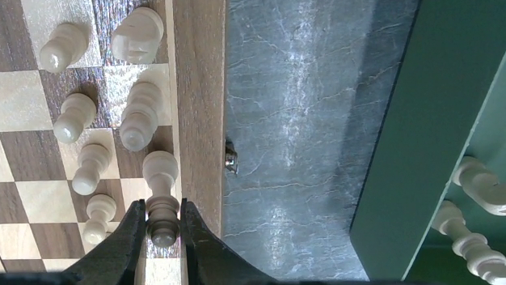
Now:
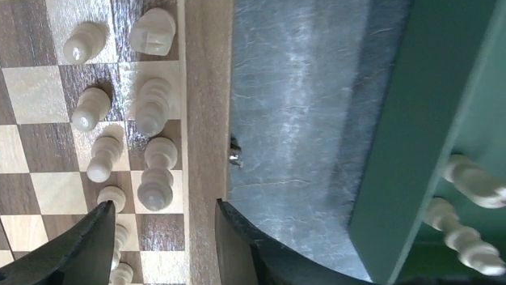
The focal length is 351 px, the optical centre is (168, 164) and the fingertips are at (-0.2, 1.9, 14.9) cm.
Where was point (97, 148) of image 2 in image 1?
[83, 157]
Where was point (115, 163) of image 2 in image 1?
[102, 173]
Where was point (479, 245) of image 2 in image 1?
[488, 254]
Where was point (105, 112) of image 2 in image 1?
[91, 120]
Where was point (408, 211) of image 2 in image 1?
[413, 215]
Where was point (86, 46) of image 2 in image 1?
[65, 52]
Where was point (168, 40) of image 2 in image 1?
[153, 45]
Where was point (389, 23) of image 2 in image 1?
[397, 18]
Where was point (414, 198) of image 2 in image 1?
[419, 202]
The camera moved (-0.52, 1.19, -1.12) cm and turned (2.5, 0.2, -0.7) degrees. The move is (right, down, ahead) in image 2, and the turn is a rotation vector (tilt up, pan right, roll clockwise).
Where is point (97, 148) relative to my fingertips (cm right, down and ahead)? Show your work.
In image 1: (83, 157)
Lens distortion: small
With the camera's turn undone = (83, 157) rotated by (-2.5, -0.2, 0.7) degrees = (82, 171)
Shift in y = 171 - 148 = 23 px
Pixels from centre = 171 - 164 = 7 px
Depth = (focal length * move down - pixels from centre * move ahead) / shift = (351 * 1.19 - 7 * (-1.12)) / 23 = (417.69 - (-7.84)) / 23 = 425.53 / 23 = 18.5 cm
Right of the camera = (x - centre x) * depth / focal length = (97 - 168) * 18.5 / 351 = -3.7 cm
Down from the camera = (y - centre y) * depth / focal length = (148 - 164) * 18.5 / 351 = -0.8 cm
From the fingertips = (right, down, depth) - fingertips = (-3.7, -0.8, 18.5) - (-0.2, 1.9, 14.9) = (-3.5, -2.7, 3.6) cm
Between the fingers? no
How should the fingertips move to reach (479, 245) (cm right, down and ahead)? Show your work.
In image 1: (488, 254)
Lens distortion: small
With the camera's turn undone = (488, 254) rotated by (-2.5, -0.2, 0.7) degrees = (489, 274)
Shift in y = 274 - 245 = 29 px
Pixels from centre = 274 - 164 = 110 px
Depth = (focal length * move down - pixels from centre * move ahead) / shift = (351 * 1.19 - 110 * (-1.12)) / 29 = (417.69 - (-123.2)) / 29 = 540.89 / 29 = 18.7 cm
Right of the camera ~ 16.8 cm
Down from the camera ~ 4.4 cm
From the fingertips = (right, down, depth) - fingertips = (16.8, 4.4, 18.7) - (-0.2, 1.9, 14.9) = (17.0, 2.5, 3.8) cm
Between the fingers? no
